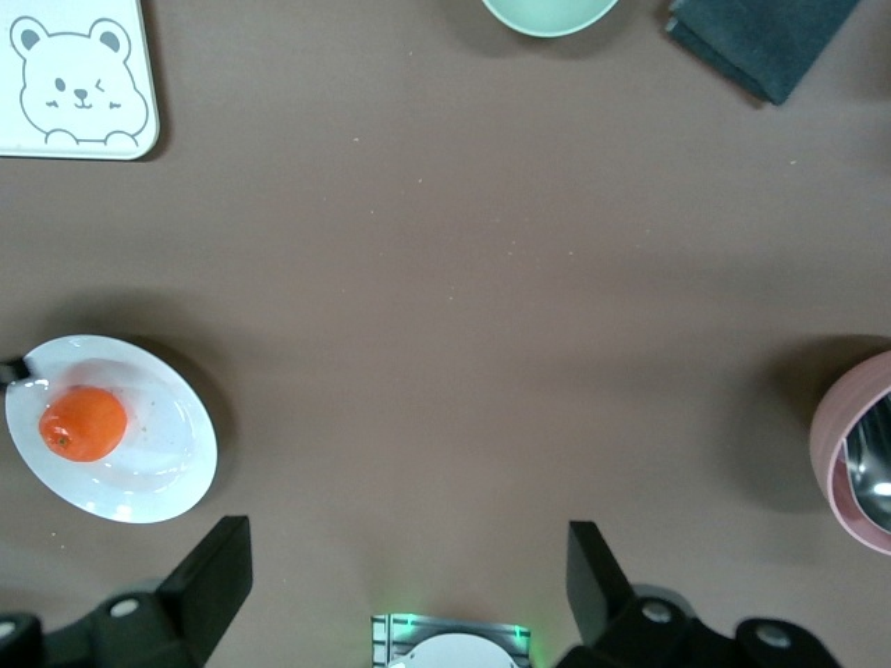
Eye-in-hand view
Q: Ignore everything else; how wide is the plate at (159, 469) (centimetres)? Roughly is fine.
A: My estimate is 22 centimetres.
